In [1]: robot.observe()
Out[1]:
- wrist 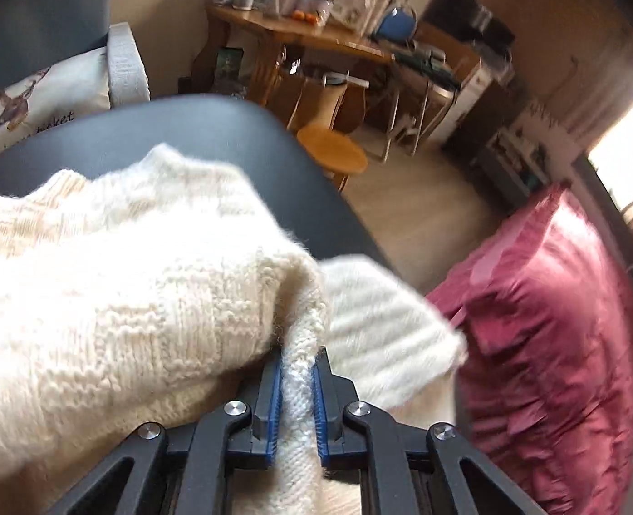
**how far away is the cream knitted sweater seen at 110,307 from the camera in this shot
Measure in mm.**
Approximately 65 mm.

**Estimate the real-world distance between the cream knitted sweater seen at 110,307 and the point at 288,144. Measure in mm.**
I'd say 254 mm.

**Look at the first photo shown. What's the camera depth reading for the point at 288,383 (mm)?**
About 90 mm from the camera.

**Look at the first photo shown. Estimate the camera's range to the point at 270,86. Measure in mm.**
That's 699 mm.

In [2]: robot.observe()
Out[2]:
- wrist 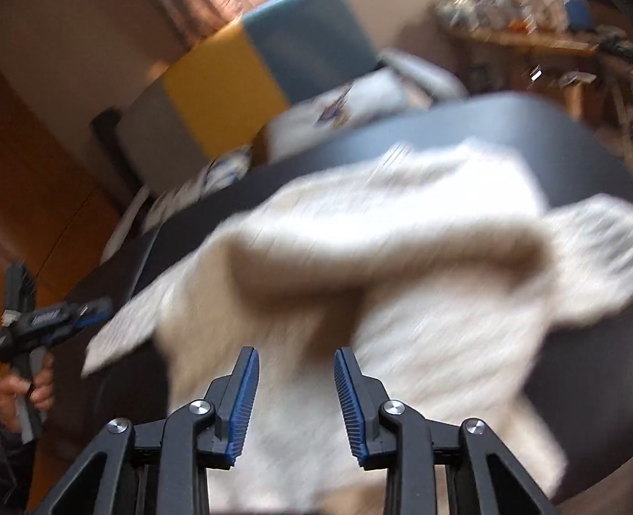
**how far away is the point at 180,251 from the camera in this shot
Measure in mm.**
That's 438 mm.

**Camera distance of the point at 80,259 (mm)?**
It's about 1077 mm away.

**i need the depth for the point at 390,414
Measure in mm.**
The point at 390,414 sits about 70 mm away.

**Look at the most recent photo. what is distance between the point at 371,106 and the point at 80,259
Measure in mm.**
roughly 1484 mm

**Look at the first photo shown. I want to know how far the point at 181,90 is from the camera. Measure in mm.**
Its depth is about 905 mm.

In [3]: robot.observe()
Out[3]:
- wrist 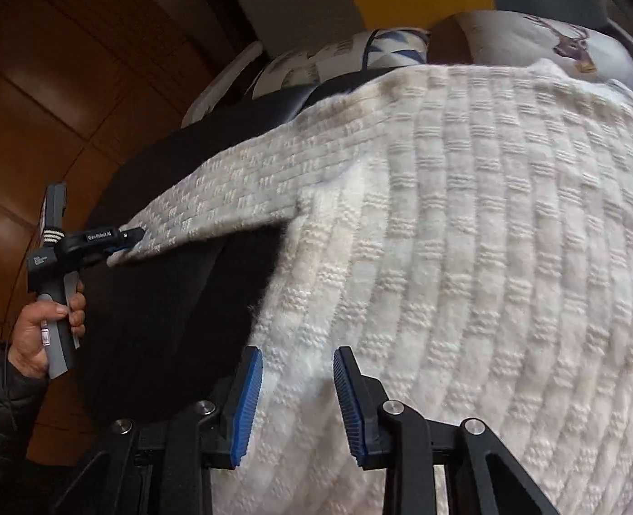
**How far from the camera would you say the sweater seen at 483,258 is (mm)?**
127 mm, roughly.

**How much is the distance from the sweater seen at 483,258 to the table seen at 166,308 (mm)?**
It's about 280 mm.

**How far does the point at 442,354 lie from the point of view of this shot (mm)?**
Estimated at 118 mm.

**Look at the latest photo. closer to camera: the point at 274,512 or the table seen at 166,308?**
It looks like the point at 274,512 is nearer.

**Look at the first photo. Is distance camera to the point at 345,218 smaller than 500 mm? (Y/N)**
Y

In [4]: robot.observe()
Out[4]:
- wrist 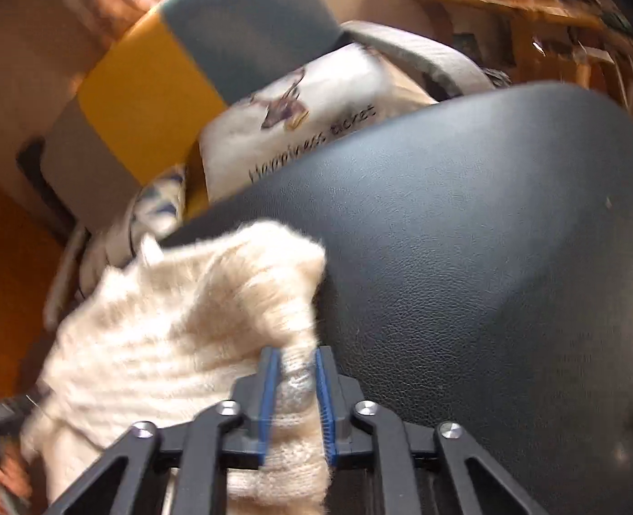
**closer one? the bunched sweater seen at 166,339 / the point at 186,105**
The bunched sweater seen at 166,339 is closest.

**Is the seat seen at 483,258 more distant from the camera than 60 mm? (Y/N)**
Y

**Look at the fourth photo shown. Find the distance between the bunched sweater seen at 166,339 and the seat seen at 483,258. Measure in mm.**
I get 207 mm.

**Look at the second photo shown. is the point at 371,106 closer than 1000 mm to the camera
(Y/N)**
Y

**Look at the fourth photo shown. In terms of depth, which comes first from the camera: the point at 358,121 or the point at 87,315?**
the point at 87,315

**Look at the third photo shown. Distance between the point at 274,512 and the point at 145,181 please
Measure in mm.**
Close to 591 mm.

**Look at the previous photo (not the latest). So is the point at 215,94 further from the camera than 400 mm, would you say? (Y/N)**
Y

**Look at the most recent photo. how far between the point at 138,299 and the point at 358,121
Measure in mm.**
Best guess: 443 mm.

